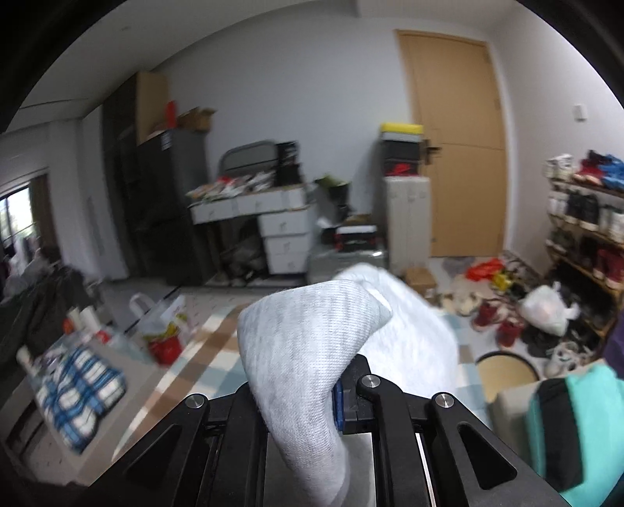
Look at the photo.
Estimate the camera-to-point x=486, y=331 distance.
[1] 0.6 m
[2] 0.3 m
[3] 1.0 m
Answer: 3
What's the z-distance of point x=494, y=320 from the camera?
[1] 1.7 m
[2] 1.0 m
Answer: 2
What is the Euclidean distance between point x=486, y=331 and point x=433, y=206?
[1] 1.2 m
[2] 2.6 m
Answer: 1
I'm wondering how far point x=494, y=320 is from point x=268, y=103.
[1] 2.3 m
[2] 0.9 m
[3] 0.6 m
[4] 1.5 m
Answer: 1
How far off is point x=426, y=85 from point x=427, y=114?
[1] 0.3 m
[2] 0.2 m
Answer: 1
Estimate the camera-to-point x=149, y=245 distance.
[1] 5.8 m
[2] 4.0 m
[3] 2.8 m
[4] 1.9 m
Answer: 4
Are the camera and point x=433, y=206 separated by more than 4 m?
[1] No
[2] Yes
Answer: 1
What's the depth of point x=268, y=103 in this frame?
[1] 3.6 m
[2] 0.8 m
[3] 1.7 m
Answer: 3
